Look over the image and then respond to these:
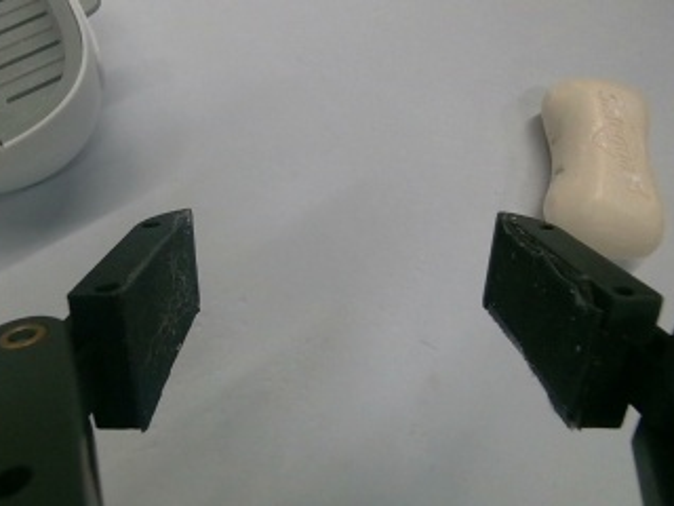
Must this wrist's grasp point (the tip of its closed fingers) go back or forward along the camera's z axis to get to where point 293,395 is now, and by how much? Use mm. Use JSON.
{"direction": "forward", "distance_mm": 62}

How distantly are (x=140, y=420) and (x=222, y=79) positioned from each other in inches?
7.36

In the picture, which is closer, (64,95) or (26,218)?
(64,95)

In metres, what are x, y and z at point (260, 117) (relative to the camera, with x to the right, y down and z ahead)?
(-0.037, -0.065, 0.218)

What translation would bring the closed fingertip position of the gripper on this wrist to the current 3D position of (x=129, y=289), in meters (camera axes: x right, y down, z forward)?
(-0.033, 0.011, -0.035)

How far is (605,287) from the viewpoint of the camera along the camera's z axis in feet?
0.252

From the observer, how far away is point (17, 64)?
0.532 feet

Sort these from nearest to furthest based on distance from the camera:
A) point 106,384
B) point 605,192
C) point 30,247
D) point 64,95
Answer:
1. point 106,384
2. point 64,95
3. point 30,247
4. point 605,192

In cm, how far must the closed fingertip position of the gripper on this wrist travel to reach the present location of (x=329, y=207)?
9.8

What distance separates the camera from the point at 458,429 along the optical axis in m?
0.176

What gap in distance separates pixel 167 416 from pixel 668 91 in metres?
0.320

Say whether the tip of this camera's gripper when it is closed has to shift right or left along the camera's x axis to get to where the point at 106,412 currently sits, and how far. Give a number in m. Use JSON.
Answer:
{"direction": "left", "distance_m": 0.038}

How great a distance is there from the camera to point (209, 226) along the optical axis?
0.624ft

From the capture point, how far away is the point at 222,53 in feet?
0.750

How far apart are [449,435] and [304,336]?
0.218 feet

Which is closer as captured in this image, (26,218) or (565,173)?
(26,218)

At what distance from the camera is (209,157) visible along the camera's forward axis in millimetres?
204

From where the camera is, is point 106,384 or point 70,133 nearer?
point 106,384

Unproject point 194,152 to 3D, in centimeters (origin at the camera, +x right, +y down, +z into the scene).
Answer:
(-6.4, -4.5, 20.3)

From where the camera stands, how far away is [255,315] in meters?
0.179

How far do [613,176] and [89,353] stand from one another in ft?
0.691

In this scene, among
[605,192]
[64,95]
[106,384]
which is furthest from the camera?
[605,192]

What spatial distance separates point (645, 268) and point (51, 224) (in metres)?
0.266

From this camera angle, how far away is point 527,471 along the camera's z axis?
17.5 cm

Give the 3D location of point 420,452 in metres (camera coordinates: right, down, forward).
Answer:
(0.031, 0.073, 0.170)

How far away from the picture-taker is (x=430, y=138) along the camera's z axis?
0.232 metres

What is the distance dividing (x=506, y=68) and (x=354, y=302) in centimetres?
16.8
